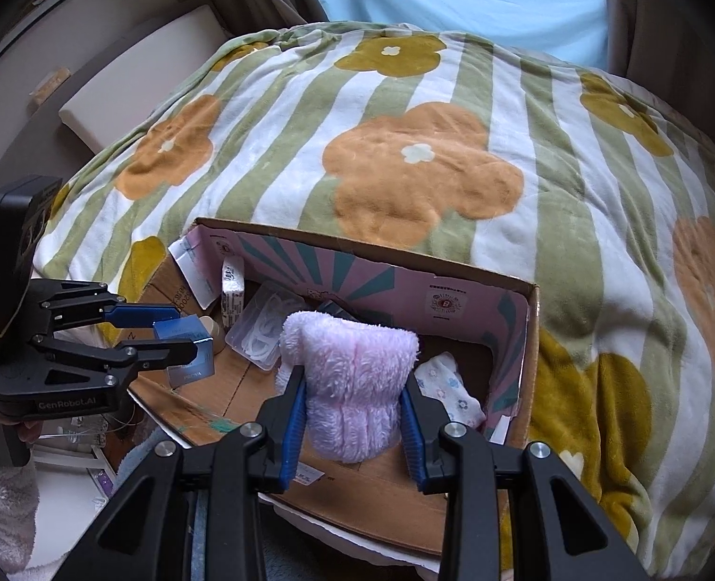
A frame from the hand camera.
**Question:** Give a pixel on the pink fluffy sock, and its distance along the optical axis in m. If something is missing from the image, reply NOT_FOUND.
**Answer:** (x=350, y=386), 0.107 m

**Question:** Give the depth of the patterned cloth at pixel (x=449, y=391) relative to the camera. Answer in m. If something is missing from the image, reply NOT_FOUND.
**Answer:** 0.186 m.

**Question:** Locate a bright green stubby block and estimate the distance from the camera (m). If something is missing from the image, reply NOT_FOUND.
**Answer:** NOT_FOUND

